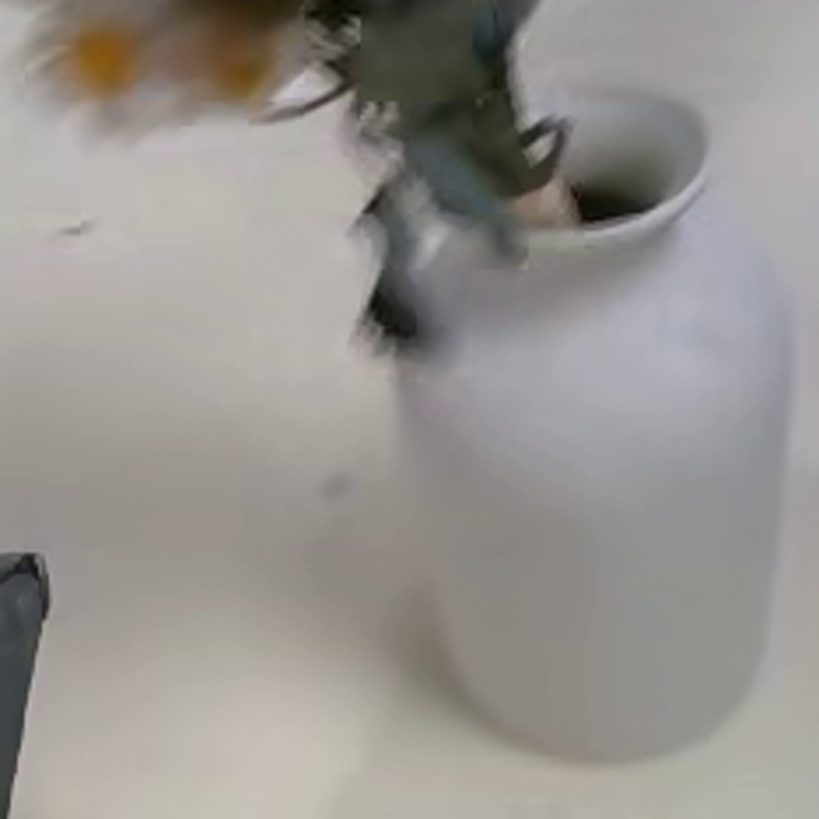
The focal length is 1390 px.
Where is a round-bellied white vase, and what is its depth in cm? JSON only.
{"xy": [596, 390], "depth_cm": 23.5}
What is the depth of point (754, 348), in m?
0.24
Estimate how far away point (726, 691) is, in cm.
29.5
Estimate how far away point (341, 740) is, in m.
0.32
